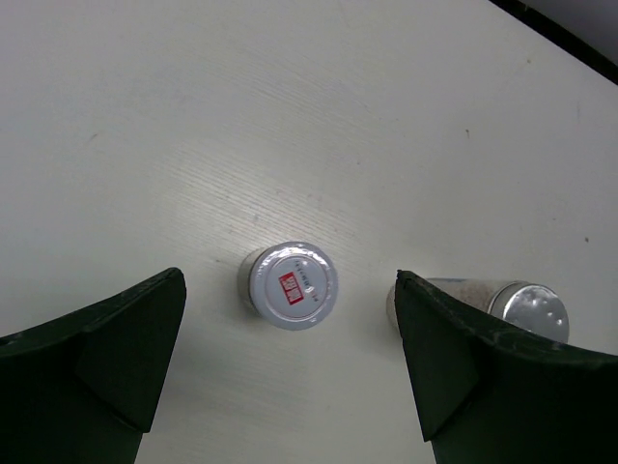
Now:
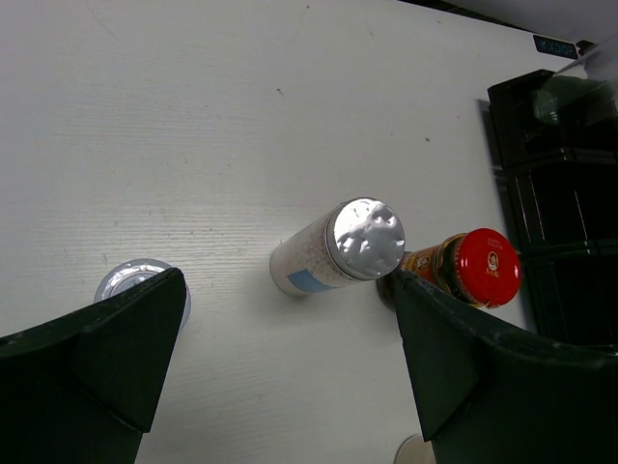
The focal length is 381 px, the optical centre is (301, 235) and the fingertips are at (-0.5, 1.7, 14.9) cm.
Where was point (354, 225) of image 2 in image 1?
[524, 309]
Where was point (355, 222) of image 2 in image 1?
[527, 307]
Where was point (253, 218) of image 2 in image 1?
[393, 242]
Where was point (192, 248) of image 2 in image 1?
[330, 245]
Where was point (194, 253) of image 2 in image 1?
[330, 250]
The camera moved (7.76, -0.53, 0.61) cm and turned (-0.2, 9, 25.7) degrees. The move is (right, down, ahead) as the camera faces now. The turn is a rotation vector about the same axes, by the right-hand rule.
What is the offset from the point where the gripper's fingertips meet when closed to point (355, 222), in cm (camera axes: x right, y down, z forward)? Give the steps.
Match in image 1: (527, 307)
Lens distortion: small
Without the rotation = (527, 307) rotated by (0.2, -9, -25.7) degrees = (462, 216)
Parallax in x = 462 - 355 = 107 px
Pixels from centre = 462 - 301 = 161 px
Depth = (focal length * move right - pixels from centre * move ahead) / parallax = (381 * 7.76 - 161 * 0.61) / 107 = (2956.56 - 98.21) / 107 = 2858.35 / 107 = 26.7 cm
Right of the camera = (x - centre x) * depth / focal length = (355 - 301) * 26.7 / 381 = 3.8 cm
Down from the camera = (y - centre y) * depth / focal length = (222 - 235) * 26.7 / 381 = -0.9 cm
Offset = (right, down, depth) - fingertips = (3.8, -0.9, 26.7) - (-0.5, 1.7, 14.9) = (4.3, -2.6, 11.8) cm
Between the fingers? no
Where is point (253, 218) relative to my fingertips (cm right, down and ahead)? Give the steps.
Match in image 1: (393, 242)
Lens distortion: small
Without the rotation = (393, 242) rotated by (0.2, -9, -25.7) degrees = (327, 214)
Parallax in x = 327 - 253 = 74 px
Pixels from centre = 327 - 301 = 26 px
Depth = (focal length * move right - pixels from centre * move ahead) / parallax = (381 * 7.76 - 26 * 0.61) / 74 = (2956.56 - 15.86) / 74 = 2940.7 / 74 = 39.7 cm
Right of the camera = (x - centre x) * depth / focal length = (253 - 301) * 39.7 / 381 = -5.0 cm
Down from the camera = (y - centre y) * depth / focal length = (218 - 235) * 39.7 / 381 = -1.8 cm
Offset = (right, down, depth) - fingertips = (-5.0, -1.8, 39.7) - (-0.5, 1.7, 14.9) = (-4.5, -3.5, 24.8) cm
Between the fingers? no
